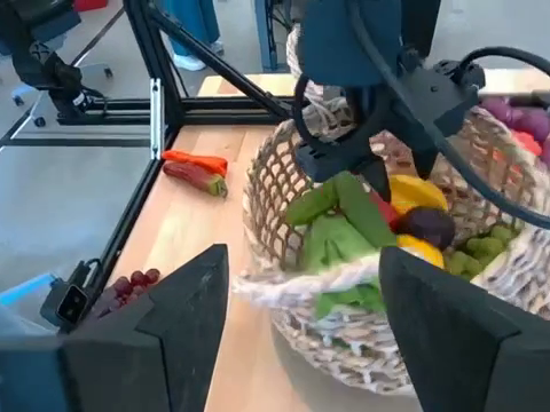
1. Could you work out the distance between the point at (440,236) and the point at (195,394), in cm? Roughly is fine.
34cm
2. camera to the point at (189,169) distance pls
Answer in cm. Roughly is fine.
63cm
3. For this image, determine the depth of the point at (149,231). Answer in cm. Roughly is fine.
58cm
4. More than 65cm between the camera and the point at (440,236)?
nope
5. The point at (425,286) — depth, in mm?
80mm
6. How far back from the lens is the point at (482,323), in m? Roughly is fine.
0.06m
